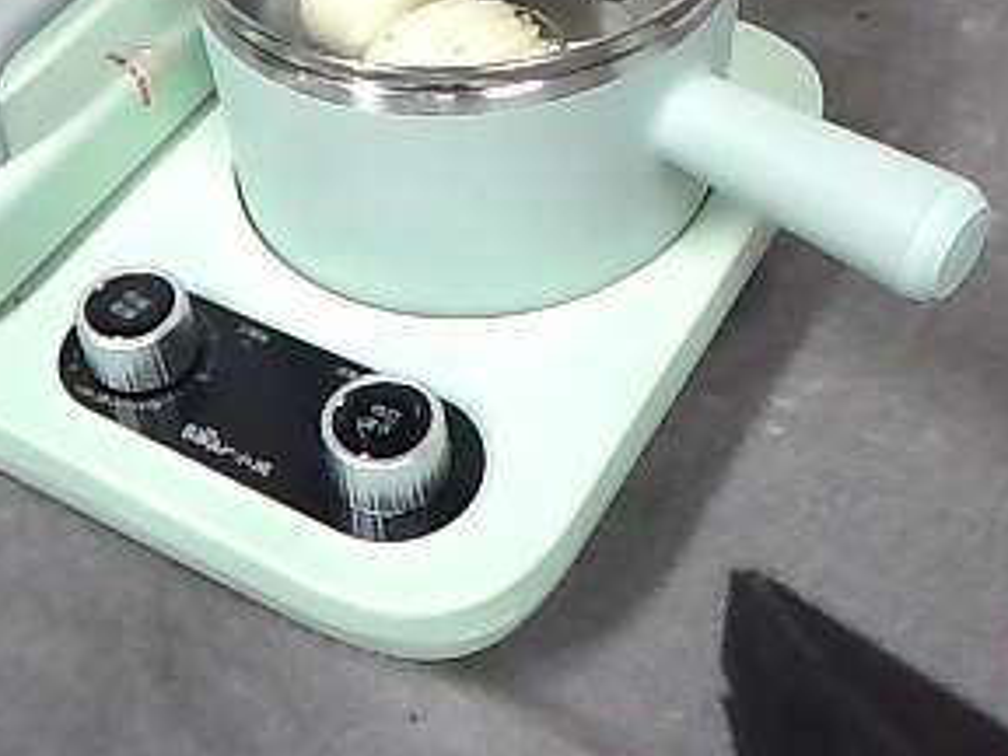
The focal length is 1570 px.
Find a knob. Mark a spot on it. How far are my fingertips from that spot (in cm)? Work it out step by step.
Where the fingertips would meet: at (303, 629), depth ≈ 12.3 cm
Knob: at (134, 323), depth ≈ 44.3 cm
Forward = object depth - fingertip depth = 44.3 - 12.3 = 32.0 cm
Right of the fingertips ≈ -4.5 cm
Down from the fingertips ≈ -0.9 cm
Distance = √(forward² + right² + down²) = √(32.0² + (-4.5)² + (-0.9)²) = 32.3 cm
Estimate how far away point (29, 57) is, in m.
0.477
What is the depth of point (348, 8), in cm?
46.5
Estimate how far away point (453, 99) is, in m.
0.400
